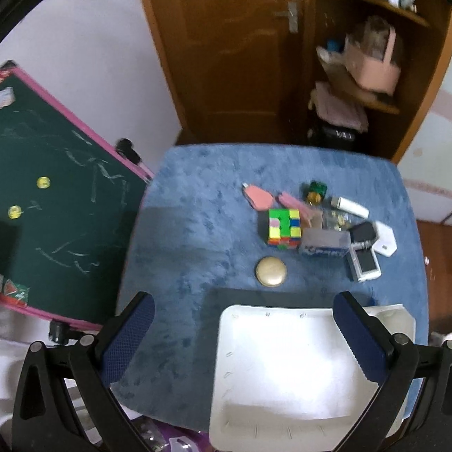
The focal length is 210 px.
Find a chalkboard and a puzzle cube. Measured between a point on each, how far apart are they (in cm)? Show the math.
Chalkboard: at (60, 253), depth ≈ 36.8 cm
Puzzle cube: at (284, 222), depth ≈ 36.4 cm
Offset across the image ≈ 50.7 cm
Depth offset = 36.8 − 36.4 = 0.4 cm
Total distance = √(offset across the image² + depth offset²) = √(50.7² + 0.4²) = 50.7 cm
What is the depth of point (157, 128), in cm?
113.4
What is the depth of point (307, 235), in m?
0.348
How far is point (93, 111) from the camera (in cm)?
61.2
